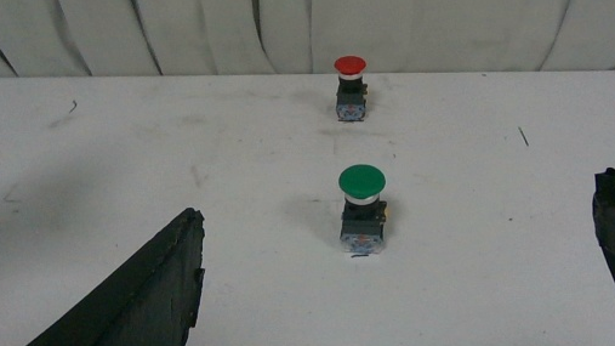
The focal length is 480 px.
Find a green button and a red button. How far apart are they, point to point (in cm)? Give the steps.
Green button: at (360, 181), depth ≈ 39.5 cm
Red button: at (349, 64), depth ≈ 57.7 cm
Offset across the image ≈ 10.9 cm
Depth offset = 57.7 − 39.5 = 18.2 cm
Total distance = √(offset across the image² + depth offset²) = √(10.9² + 18.2²) = 21.2 cm
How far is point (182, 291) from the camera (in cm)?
8.9
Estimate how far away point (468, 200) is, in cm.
48.1
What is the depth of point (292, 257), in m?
0.42
